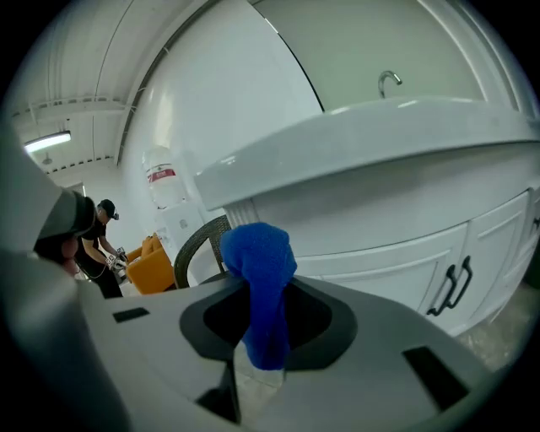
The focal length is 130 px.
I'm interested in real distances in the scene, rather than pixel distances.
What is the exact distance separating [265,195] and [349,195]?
0.113 meters

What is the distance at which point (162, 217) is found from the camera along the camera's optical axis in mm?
732

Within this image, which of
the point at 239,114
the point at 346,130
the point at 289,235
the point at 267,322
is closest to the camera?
the point at 267,322

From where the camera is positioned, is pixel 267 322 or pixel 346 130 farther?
pixel 346 130

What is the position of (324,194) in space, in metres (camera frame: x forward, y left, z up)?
(0.154, -0.068, 0.026)

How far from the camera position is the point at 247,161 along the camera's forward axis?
144mm

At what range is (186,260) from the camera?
0.641 m

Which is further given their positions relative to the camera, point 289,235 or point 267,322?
point 289,235

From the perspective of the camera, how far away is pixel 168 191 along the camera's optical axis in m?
0.830

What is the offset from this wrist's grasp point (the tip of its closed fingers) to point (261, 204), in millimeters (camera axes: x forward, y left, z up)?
(80, 6, 68)

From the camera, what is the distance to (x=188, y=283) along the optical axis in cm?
61.6

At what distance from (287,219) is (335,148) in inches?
4.28

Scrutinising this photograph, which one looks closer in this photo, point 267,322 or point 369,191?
point 267,322

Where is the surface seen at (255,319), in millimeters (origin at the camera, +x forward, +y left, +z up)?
(81, 12, -80)

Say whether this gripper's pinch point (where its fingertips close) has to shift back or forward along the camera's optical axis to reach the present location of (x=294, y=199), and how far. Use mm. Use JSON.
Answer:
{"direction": "forward", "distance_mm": 62}

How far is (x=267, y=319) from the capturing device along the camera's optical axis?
8.0cm

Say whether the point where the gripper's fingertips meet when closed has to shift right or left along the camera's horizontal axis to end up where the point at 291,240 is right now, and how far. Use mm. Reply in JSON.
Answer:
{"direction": "right", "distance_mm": 38}

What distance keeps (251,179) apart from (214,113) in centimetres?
93.9

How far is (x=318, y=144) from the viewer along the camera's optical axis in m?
0.115

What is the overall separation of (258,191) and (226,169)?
2.09 inches

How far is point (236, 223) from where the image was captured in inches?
8.31

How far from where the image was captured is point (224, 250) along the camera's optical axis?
10.4cm

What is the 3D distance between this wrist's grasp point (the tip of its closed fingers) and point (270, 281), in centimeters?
2.3

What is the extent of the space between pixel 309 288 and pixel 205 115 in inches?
44.96

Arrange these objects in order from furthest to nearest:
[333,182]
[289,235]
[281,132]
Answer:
[289,235] → [333,182] → [281,132]

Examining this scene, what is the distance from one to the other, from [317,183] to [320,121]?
0.072 m

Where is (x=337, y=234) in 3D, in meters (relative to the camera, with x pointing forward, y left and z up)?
(0.163, -0.091, -0.028)
